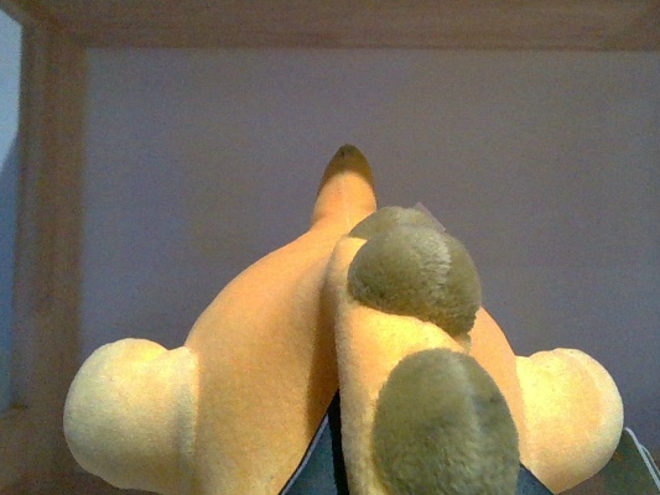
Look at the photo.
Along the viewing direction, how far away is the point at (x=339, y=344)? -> I'd say 8.1 cm.
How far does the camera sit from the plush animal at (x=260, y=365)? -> The camera is 11.7 cm from the plush animal at (x=260, y=365).
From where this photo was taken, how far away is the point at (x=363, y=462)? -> Approximately 6.4 cm.
